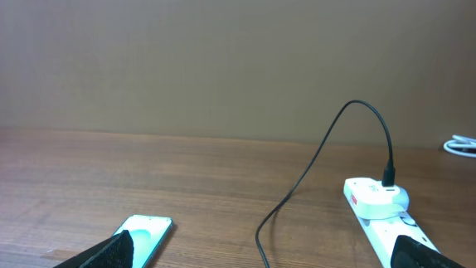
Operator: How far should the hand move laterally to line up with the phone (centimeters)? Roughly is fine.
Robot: left 15 cm
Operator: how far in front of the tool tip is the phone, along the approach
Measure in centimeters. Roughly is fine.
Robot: 21 cm
